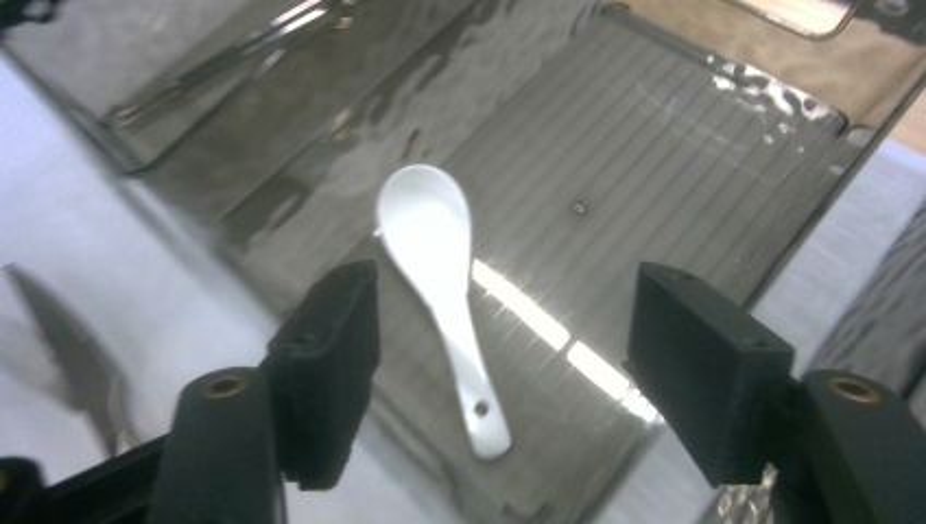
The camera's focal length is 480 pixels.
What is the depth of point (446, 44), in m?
0.29
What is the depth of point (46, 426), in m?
0.23
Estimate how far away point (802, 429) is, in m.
0.06
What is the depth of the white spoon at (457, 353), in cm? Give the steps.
Real span ≈ 13.4 cm
Endpoints: (411, 166), (484, 458)
Span in pixels = √((484 − 411)² + (458 − 166)²) = 301 px
Depth = focal length × real span / span in pixels = 480 × 13.4 / 301 = 21.4 cm
